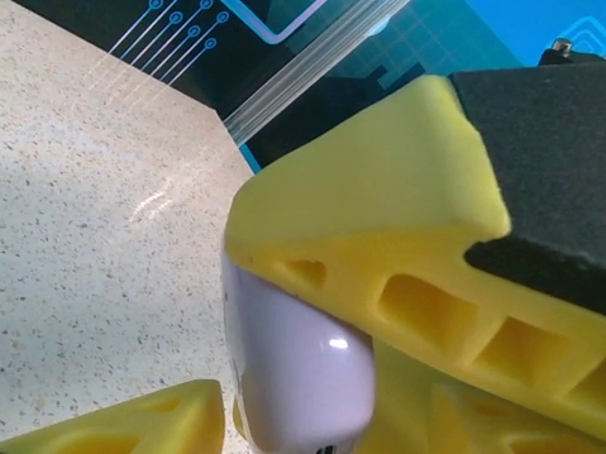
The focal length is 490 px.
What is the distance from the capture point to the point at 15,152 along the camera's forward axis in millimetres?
356

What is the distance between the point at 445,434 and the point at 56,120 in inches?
17.18

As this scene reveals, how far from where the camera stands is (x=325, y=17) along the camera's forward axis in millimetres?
758

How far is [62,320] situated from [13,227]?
0.228 ft

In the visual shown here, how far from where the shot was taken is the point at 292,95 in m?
0.817

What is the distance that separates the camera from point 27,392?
25.0 centimetres

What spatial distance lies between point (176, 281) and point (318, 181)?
371 millimetres

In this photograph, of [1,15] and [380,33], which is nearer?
[1,15]

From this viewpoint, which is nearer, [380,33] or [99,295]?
[99,295]

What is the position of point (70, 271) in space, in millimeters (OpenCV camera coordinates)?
(-152, 29, 326)

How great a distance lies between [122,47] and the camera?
611mm

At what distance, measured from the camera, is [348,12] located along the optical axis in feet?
2.526

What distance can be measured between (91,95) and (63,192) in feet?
0.568

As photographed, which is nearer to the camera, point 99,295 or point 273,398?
point 273,398

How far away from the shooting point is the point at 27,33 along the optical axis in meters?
0.476

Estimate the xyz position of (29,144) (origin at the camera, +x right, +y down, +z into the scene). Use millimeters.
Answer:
(-205, -62, 374)

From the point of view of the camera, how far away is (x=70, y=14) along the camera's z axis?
539 millimetres

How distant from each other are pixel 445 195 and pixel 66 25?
60.5 centimetres

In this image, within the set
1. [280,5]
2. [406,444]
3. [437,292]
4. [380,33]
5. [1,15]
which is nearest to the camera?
[437,292]

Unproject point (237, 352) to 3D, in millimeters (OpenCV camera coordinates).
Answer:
(-10, 18, 73)

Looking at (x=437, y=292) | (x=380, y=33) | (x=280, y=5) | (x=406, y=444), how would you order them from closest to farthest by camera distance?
(x=437, y=292) → (x=406, y=444) → (x=280, y=5) → (x=380, y=33)

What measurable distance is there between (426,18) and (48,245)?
64.6 centimetres

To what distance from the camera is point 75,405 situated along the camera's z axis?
266 millimetres
